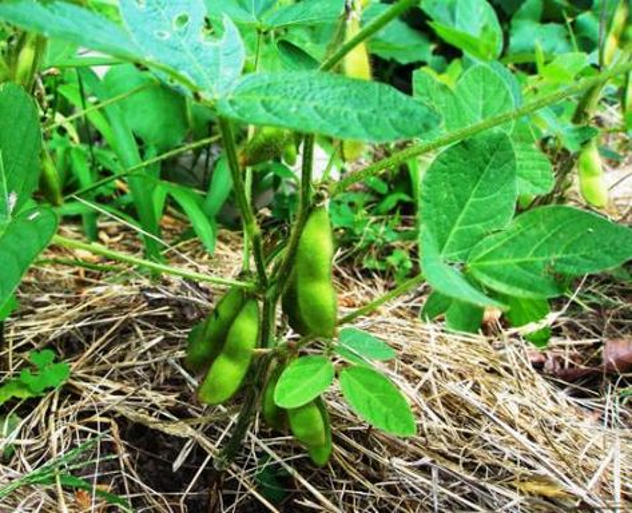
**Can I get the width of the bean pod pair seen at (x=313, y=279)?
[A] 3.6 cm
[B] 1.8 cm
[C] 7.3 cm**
[B]

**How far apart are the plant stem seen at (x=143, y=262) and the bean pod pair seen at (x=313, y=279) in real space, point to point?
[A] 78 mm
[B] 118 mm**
[A]

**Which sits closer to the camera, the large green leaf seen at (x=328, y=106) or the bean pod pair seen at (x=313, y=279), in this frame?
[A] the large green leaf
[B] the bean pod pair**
[A]

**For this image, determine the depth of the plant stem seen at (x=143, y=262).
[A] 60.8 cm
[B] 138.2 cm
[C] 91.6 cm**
[A]

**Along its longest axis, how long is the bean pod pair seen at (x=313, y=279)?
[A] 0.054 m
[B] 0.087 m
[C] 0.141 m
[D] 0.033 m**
[A]

